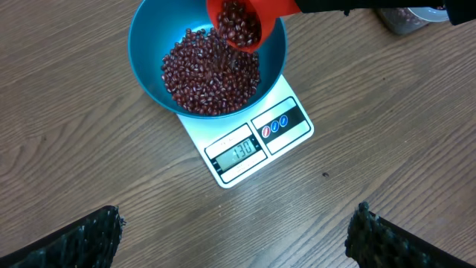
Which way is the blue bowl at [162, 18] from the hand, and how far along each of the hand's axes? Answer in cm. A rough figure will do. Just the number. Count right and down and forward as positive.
(-9, -7, +25)
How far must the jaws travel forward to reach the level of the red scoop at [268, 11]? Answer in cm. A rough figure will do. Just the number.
14
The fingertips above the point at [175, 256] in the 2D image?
yes
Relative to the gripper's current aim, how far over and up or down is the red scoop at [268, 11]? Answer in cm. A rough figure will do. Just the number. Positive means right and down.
(+2, -8)
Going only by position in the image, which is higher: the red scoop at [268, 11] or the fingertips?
the red scoop at [268, 11]
